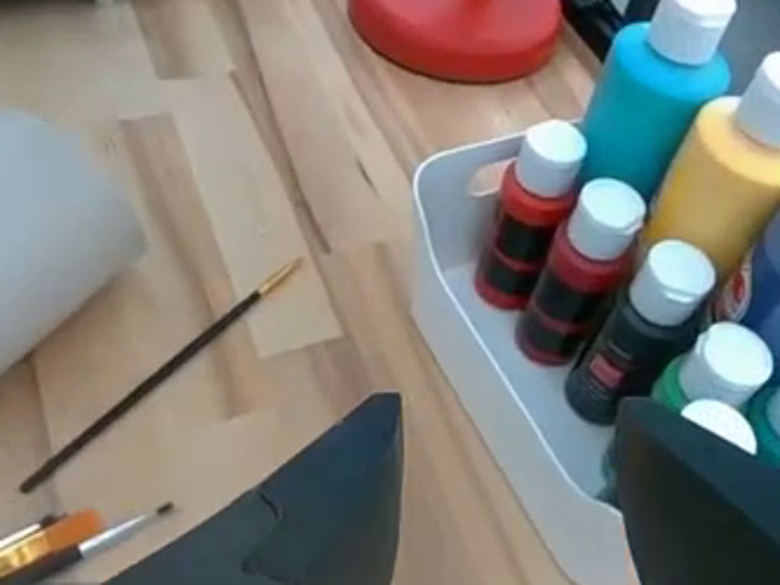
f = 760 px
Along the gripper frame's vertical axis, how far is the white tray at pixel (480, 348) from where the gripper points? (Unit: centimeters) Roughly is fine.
Down 6 cm.
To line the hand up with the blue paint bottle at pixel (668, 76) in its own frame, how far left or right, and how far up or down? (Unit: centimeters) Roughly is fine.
Right 7 cm, up 4 cm.
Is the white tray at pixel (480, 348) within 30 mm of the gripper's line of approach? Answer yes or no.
No.
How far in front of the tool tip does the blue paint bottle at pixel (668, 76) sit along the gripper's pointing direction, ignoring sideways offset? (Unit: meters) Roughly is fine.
Roughly 0.21 m.
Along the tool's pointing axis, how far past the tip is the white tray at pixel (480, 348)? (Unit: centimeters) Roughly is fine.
Roughly 19 cm.
